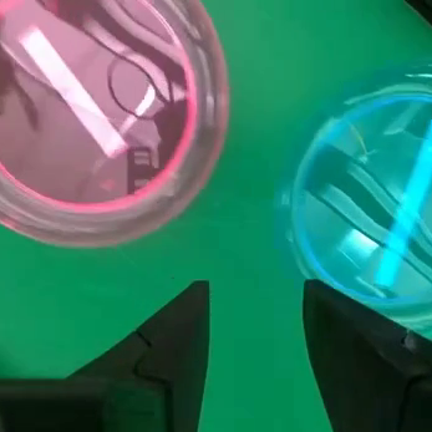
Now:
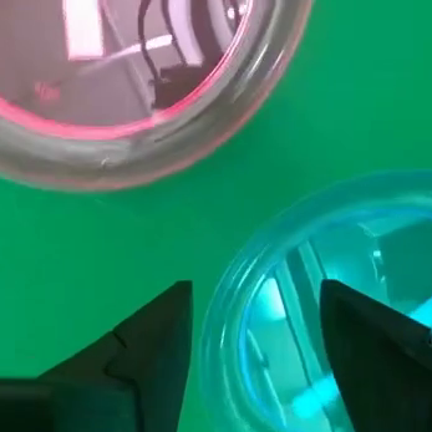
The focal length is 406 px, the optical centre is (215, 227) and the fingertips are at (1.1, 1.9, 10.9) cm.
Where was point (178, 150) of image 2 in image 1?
[195, 174]
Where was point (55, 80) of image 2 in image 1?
[97, 172]
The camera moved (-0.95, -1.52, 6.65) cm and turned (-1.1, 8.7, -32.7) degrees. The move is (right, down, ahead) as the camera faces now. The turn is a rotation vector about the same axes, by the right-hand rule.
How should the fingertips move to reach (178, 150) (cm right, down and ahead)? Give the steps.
Match in image 1: (195, 174)
Lens distortion: small
With the camera's turn undone = (195, 174) rotated by (1.1, -8.7, 32.7) degrees = (170, 146)
Shift in x = 170 - 178 = -8 px, too small to triangulate
Estimated depth ≈ 14.9 cm
Right of the camera = (x - centre x) * depth / focal length = (178 - 215) * 14.9 / 406 = -1.4 cm
Down from the camera = (y - centre y) * depth / focal length = (150 - 227) * 14.9 / 406 = -2.8 cm
Offset = (right, down, depth) - fingertips = (-1.4, -2.8, 14.9) - (1.1, 1.9, 10.9) = (-2.5, -4.7, 4.0) cm
Between the fingers? no
